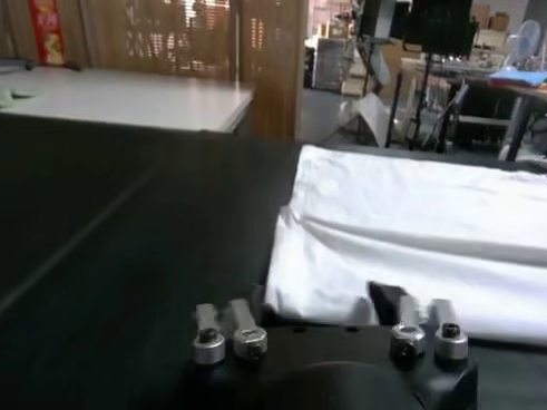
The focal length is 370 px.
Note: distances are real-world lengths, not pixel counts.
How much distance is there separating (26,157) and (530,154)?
3.002m

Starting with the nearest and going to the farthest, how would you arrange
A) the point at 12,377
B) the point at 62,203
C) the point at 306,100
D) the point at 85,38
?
the point at 12,377
the point at 62,203
the point at 85,38
the point at 306,100

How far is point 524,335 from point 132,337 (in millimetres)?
253

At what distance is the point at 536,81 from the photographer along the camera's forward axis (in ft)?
5.158

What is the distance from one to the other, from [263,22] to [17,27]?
79.7 centimetres

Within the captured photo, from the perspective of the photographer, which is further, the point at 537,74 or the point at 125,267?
the point at 537,74

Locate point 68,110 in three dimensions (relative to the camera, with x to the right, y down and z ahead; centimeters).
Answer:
(-35.4, -16.3, 66.4)

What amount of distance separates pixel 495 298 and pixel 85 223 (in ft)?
1.093

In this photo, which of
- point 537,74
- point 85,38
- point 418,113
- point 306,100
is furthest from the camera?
point 306,100

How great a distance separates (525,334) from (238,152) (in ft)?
1.263

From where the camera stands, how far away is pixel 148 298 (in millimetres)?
242

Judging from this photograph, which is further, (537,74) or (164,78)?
(537,74)

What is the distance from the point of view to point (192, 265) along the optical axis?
0.906 feet

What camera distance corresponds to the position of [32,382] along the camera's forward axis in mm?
186

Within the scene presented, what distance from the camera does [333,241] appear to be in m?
0.292

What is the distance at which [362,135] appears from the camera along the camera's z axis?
3.536 meters

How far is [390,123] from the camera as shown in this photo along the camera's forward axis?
3302mm

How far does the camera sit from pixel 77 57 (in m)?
1.248

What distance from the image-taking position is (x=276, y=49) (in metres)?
1.016

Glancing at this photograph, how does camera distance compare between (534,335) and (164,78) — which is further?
(164,78)

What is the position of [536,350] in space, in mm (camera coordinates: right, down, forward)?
(176, 97, 228)

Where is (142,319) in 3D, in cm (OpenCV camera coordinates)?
(-7.8, 6.9, 22.6)

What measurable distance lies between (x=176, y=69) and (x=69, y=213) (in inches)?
40.83
